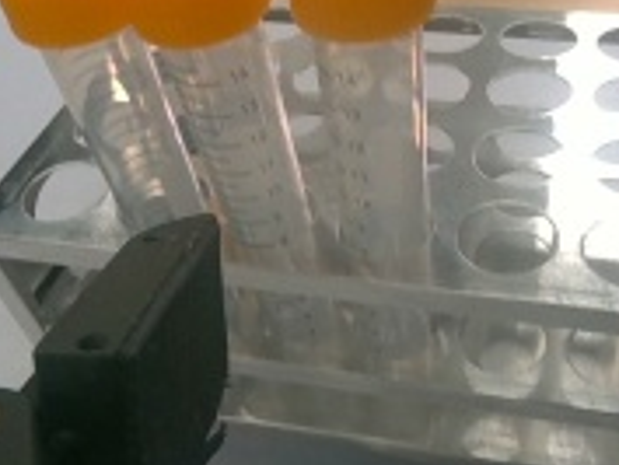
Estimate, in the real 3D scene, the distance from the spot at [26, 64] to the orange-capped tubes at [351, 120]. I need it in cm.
Around 28 cm.
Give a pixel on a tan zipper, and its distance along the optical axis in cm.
Not in view.
